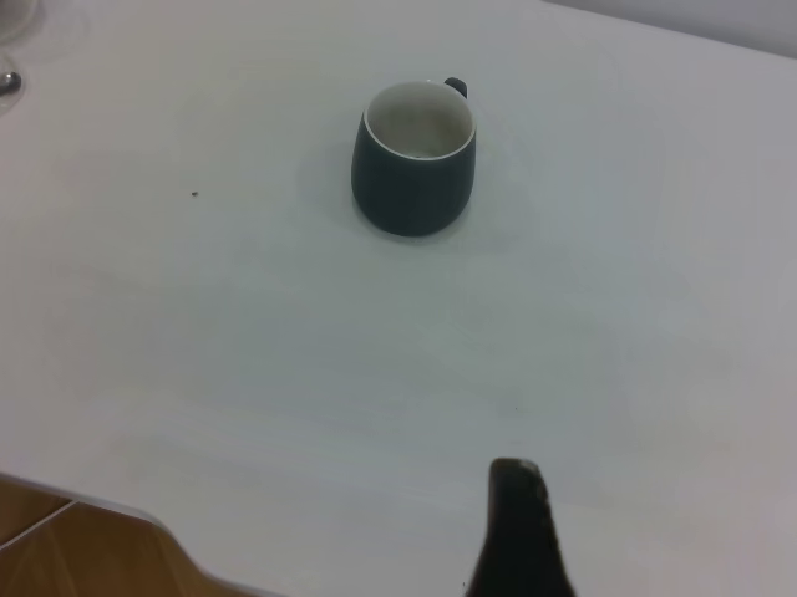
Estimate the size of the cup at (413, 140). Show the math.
Physical size ≈ 11.3 cm
Opposite edges: (413, 82), (413, 235)
Size in pixels = 235 - 82 = 153 px
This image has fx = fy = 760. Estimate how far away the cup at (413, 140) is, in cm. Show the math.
Depth = focal length × physical size / size in pixels = 760 × 11.3 / 153 = 56.1 cm
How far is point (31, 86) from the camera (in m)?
0.652
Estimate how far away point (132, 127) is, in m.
0.634
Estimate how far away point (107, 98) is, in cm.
65.0
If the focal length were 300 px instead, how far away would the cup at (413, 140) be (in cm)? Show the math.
Depth = focal length × physical size / size in pixels = 300 × 11.3 / 153 = 22.2 cm
